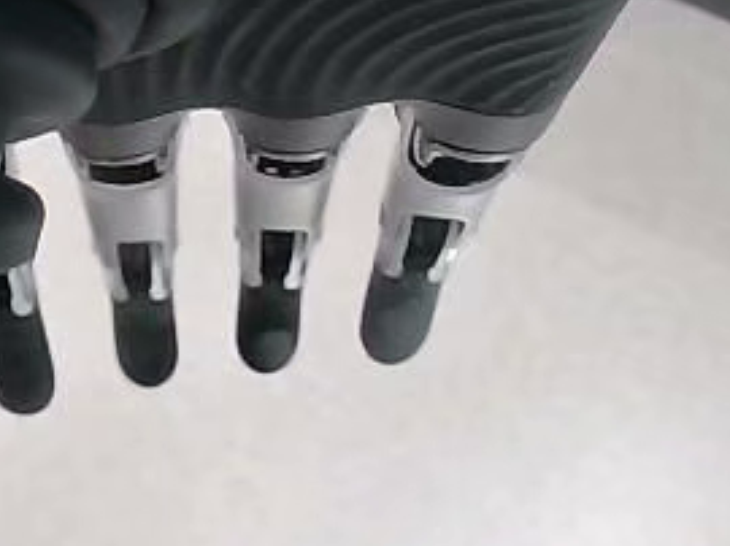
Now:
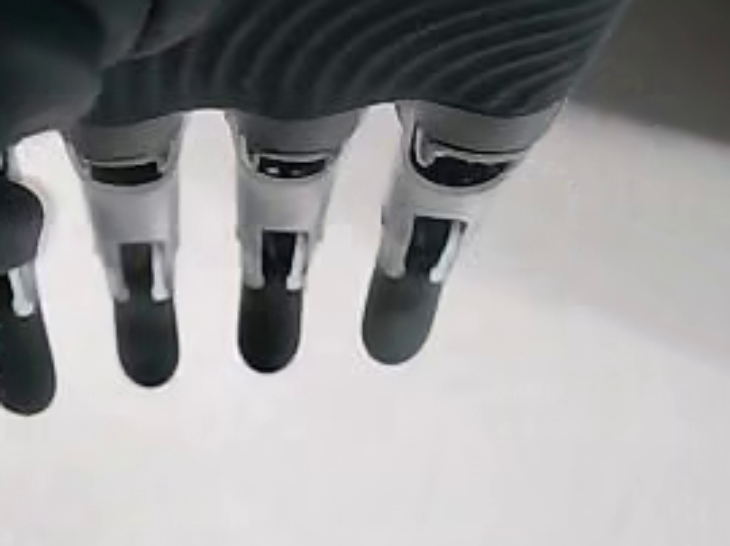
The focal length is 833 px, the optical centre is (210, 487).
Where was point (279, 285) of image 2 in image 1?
on the gripper
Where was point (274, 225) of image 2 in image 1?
on the gripper
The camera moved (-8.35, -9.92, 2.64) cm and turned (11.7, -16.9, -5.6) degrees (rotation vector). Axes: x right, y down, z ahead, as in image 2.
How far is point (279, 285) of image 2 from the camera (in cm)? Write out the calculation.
Match in image 1: it moves with the camera, so can't triangulate
Estimated depth ≈ 17.1 cm
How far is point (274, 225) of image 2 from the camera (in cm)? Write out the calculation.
Match in image 1: it moves with the camera, so can't triangulate
Estimated depth ≈ 15.6 cm
